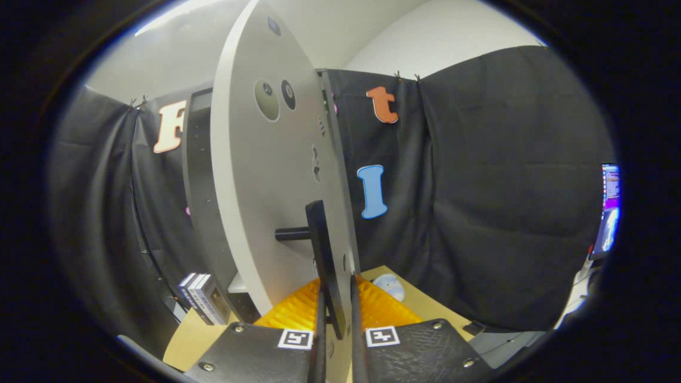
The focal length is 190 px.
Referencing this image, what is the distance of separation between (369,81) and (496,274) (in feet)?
5.05

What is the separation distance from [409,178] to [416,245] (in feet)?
1.64

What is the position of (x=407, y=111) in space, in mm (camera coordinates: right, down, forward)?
(433, -600, 1121)

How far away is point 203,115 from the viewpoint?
41.7 cm

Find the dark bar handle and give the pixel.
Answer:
(324, 259)

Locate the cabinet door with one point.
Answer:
[268, 177]

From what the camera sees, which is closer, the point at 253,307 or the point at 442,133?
the point at 253,307

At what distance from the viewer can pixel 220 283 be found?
38.0 cm

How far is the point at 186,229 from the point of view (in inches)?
28.63

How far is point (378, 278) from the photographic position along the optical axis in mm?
822

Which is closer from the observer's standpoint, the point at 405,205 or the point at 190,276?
the point at 190,276

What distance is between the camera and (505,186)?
742mm

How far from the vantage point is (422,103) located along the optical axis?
3.775ft

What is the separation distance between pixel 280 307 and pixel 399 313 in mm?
67

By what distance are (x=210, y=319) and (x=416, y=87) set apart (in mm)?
1940

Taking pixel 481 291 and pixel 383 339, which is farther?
pixel 481 291

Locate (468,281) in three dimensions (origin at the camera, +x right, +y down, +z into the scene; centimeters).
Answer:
(83.1, 64.9, 93.1)

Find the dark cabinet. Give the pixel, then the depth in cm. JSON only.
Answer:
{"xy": [198, 177], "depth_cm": 41.3}

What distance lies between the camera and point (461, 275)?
98.5cm

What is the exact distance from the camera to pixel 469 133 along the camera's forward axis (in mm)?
905

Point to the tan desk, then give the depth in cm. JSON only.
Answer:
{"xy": [423, 305], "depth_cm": 64.8}
